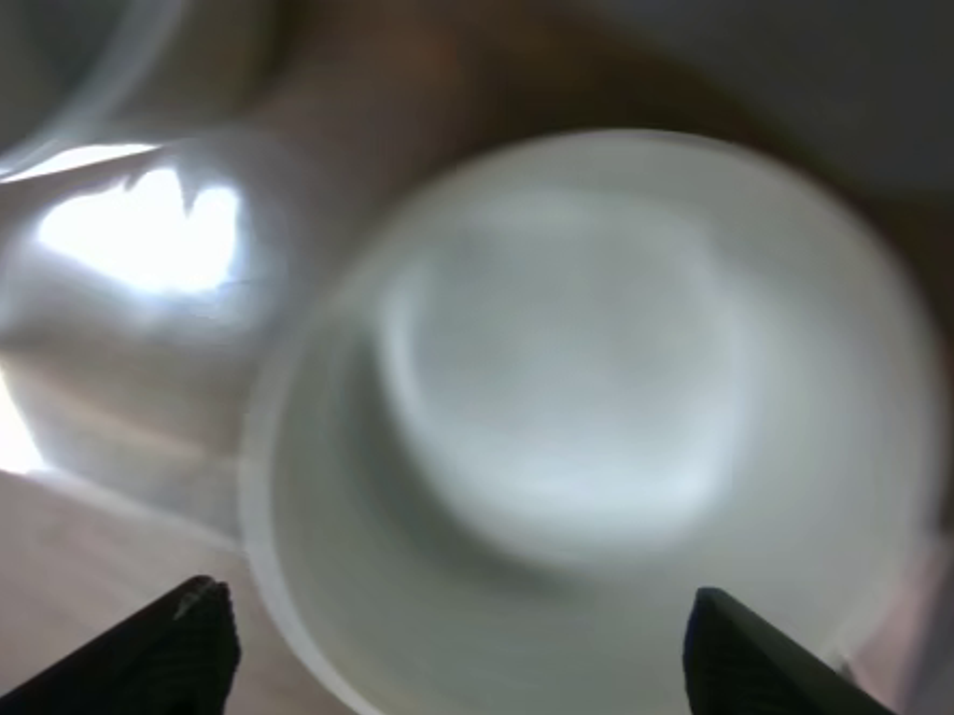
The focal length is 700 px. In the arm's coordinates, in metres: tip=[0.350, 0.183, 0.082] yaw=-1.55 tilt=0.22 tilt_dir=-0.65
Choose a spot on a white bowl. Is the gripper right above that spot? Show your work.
White bowl: pixel (597, 412)
Spot straight below the gripper: (403, 426)
Error right in the picture ≈ 0.052 m
Error up in the picture ≈ 0.003 m
Picture right, in the arm's axes = (cos(yaw), sin(yaw)) = (cos(-1.55), sin(-1.55)) = (0.021, -1.000)
Picture up, in the arm's axes = (-sin(yaw), cos(yaw)) = (1.000, 0.021)
Move = error right × picture right + error up × picture up = 0.052 × (0.021, -1.000) + 0.003 × (1.000, 0.021) = (0.004, -0.052) m
New position = tip + move = (0.350, 0.183) + (0.004, -0.052) = (0.354, 0.131) m
Length of the move = √(0.004² + (-0.052)²) = 0.052 m
Lined up (within 0.02 m)? 0.052 ≥ 0.02, so no
